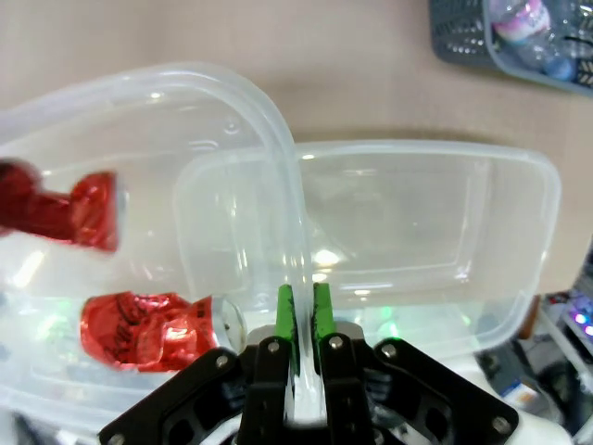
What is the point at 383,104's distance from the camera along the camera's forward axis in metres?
0.297

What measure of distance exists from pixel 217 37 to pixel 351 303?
1.068 feet

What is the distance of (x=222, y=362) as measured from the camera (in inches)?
3.90

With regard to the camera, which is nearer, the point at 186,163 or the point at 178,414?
the point at 178,414

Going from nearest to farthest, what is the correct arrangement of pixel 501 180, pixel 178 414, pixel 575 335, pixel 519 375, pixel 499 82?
pixel 178 414
pixel 499 82
pixel 501 180
pixel 519 375
pixel 575 335

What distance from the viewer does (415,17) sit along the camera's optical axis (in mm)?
259

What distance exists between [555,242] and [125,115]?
0.540m

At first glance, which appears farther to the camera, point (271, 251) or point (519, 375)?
point (519, 375)

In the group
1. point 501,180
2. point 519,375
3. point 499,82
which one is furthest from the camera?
point 519,375

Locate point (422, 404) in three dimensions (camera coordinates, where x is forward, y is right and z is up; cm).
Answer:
(8.6, 3.7, -5.2)

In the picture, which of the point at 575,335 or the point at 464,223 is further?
the point at 575,335

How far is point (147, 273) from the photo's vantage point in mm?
369

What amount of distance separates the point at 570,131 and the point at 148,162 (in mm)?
481

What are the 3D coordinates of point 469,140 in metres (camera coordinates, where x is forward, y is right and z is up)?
(0.309, 0.179, 0.092)

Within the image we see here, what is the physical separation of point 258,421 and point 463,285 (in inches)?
15.00

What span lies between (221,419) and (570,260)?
503 millimetres

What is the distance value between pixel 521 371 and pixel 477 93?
150.2cm

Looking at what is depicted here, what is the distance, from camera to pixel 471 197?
0.335 m

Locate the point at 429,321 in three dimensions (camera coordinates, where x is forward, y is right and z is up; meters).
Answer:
(0.406, 0.173, -0.120)

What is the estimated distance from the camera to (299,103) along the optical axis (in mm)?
298

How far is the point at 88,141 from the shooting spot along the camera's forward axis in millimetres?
301

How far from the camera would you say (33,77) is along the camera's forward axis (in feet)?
0.894

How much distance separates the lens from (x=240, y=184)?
0.318m
